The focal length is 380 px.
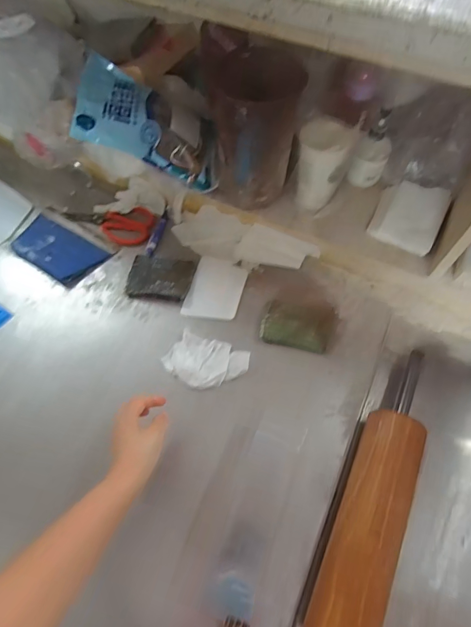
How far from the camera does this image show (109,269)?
71.4 centimetres

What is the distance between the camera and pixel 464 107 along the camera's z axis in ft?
1.974

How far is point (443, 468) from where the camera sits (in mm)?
583

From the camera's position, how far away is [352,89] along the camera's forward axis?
0.674 metres

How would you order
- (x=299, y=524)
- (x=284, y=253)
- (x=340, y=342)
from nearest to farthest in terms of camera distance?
(x=299, y=524) < (x=340, y=342) < (x=284, y=253)

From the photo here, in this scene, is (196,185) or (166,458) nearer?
(166,458)

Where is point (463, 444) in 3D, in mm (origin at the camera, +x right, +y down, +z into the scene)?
(366, 210, 605)

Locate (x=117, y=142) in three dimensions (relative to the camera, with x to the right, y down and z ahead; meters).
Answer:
(-0.196, -0.284, 0.627)

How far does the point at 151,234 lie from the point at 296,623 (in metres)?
0.657

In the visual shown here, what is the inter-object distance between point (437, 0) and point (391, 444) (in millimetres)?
504

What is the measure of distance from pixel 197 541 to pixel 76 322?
39.6cm

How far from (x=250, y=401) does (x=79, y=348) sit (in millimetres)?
300

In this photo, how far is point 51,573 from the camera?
1.043 feet

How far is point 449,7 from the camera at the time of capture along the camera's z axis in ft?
1.234

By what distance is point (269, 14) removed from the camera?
413 mm

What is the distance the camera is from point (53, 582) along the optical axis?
0.318 meters

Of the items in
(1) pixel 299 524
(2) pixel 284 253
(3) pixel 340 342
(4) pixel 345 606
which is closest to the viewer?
(4) pixel 345 606

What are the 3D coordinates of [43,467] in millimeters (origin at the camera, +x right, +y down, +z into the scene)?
(-294, 235, 577)

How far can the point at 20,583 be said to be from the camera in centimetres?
30.6

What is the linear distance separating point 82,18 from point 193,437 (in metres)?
1.146

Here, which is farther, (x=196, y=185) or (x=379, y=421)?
(x=196, y=185)

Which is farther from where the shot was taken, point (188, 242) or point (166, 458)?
point (188, 242)

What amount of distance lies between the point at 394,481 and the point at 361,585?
122 mm
